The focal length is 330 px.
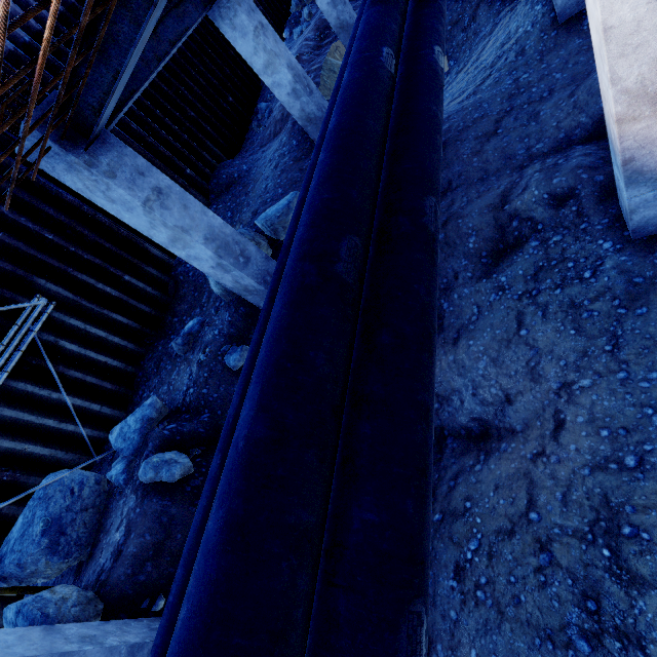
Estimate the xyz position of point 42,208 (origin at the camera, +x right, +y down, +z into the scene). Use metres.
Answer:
(-6.11, -2.55, 7.02)

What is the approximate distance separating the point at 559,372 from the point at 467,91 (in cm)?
627

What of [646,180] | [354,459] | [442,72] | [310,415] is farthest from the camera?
[442,72]

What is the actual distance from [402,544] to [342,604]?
452 millimetres

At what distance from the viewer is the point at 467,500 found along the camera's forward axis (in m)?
3.34

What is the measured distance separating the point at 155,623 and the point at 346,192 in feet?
16.7

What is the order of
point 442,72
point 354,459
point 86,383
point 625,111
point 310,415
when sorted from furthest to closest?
point 86,383
point 442,72
point 625,111
point 354,459
point 310,415

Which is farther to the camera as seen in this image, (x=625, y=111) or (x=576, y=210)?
(x=576, y=210)

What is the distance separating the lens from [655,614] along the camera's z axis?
1863 mm

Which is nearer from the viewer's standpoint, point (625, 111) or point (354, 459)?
point (354, 459)

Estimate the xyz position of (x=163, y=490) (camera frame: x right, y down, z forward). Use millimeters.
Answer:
(-2429, 2384, 4844)

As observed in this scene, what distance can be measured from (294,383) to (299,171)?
25.8 feet

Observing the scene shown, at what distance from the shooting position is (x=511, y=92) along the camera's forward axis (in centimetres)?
580

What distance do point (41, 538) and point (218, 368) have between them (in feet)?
11.1

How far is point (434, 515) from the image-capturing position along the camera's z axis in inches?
135

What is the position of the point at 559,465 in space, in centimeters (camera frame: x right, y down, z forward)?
(199, 118, 282)

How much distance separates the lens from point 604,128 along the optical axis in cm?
448

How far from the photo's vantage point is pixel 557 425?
308 centimetres

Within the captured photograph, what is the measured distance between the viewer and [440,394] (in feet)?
14.5

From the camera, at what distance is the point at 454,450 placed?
4.00 metres

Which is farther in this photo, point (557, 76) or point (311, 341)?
point (557, 76)

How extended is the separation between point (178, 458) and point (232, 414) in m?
2.35

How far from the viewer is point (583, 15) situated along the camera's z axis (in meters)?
5.43
